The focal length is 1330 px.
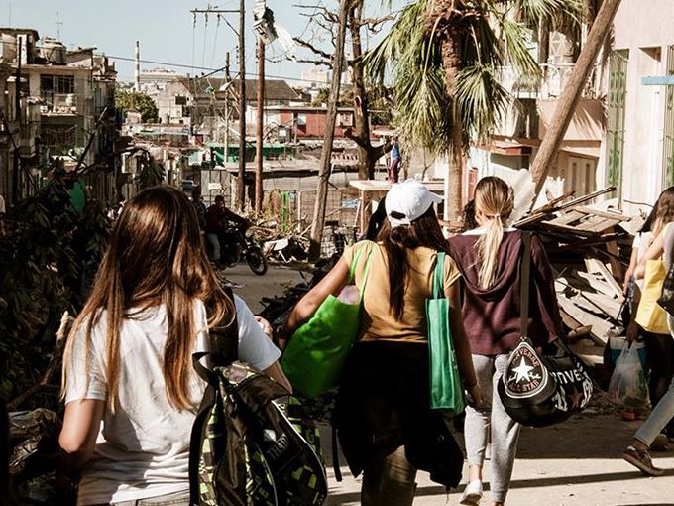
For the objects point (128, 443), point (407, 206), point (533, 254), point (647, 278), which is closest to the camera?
point (128, 443)

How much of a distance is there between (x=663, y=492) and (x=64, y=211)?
383 cm

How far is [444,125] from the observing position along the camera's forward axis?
62.7ft

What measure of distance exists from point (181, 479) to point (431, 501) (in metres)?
3.99

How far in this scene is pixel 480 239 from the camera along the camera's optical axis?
6.84 metres

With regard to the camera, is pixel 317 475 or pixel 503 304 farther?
pixel 503 304

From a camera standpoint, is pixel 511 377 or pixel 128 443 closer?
pixel 128 443

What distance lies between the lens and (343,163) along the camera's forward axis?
2650 inches

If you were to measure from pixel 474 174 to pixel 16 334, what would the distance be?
31158 millimetres

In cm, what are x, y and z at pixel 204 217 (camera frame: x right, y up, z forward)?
(-301, 80, 3024)

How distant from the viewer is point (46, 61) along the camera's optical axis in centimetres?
7504

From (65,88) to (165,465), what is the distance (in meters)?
72.8

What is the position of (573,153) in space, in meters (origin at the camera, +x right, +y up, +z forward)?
(4.97, 2.09, 27.78)

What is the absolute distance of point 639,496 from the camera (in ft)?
25.1

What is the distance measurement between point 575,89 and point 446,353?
478 inches

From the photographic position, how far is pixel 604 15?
56.0 feet

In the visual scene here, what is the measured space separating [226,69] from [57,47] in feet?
54.0

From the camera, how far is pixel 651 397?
29.5ft

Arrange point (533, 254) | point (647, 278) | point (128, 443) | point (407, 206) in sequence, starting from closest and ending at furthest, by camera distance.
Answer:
point (128, 443) → point (407, 206) → point (533, 254) → point (647, 278)

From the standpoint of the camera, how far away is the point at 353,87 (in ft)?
121

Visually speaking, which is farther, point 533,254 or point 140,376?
point 533,254

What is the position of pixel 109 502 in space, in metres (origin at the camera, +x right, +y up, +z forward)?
(-0.63, -0.69, 3.66)

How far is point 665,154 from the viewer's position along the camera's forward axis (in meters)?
20.4
